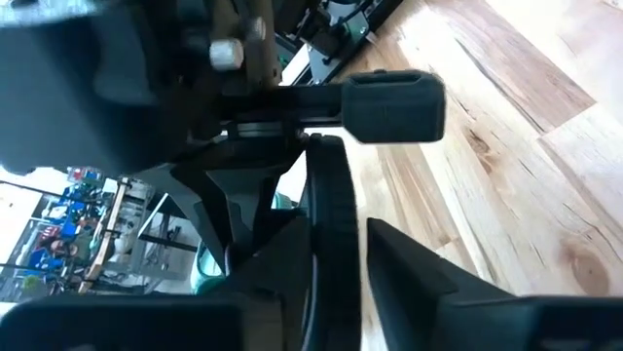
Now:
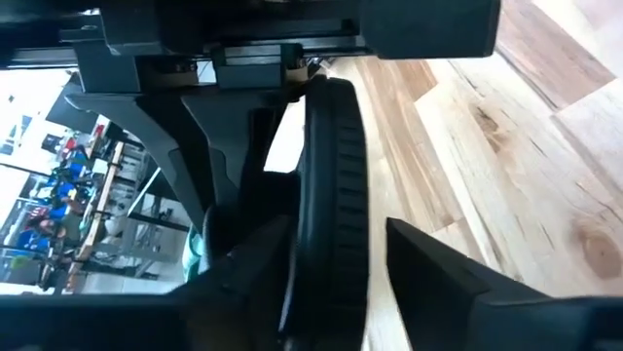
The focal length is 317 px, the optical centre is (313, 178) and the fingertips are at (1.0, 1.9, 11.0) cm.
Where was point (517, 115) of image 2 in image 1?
[506, 137]
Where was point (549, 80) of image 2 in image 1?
[535, 104]
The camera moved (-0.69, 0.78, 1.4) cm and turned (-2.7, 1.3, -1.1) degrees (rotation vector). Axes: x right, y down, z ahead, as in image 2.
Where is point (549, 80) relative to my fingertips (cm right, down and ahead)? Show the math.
Match in image 1: (535, 104)
Lens distortion: small
Corrected for the turn = (535, 104) rotated by (2.7, -1.3, 1.1) degrees = (528, 94)
Shift in x = 528 − 549 = -21 px
Pixels from centre = 528 − 313 = 215 px
Depth = (focal length × move right − pixels from centre × move ahead) ÷ shift = (317 × (-0.69) − 215 × 1.4) ÷ (-21) = (-218.73 − 301) ÷ (-21) = -519.73 ÷ (-21) = 24.7 cm
Right of the camera ≈ 18.6 cm
Down from the camera ≈ -7.8 cm
Offset = (right, down, depth) − fingertips = (18.6, -7.8, 24.7) − (1.0, 1.9, 11.0) = (17.6, -9.7, 13.7) cm
If I closed now, would that point be between the fingertips? no
